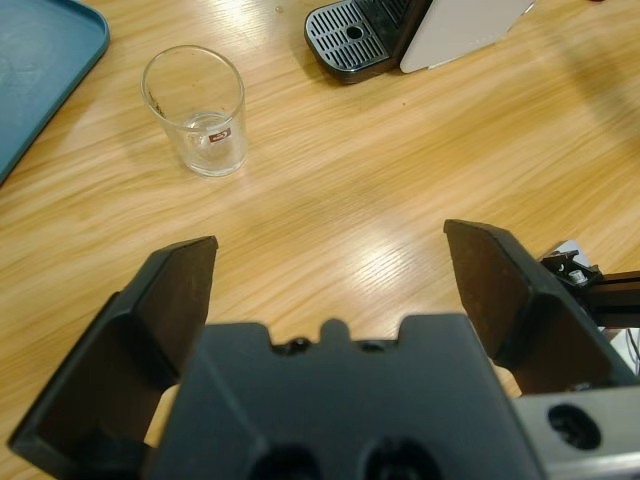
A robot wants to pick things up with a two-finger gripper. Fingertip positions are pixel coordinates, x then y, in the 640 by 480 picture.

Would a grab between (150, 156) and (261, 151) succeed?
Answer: No

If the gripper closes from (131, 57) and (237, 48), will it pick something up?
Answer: No

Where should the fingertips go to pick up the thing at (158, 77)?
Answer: [[141, 114], [252, 93]]

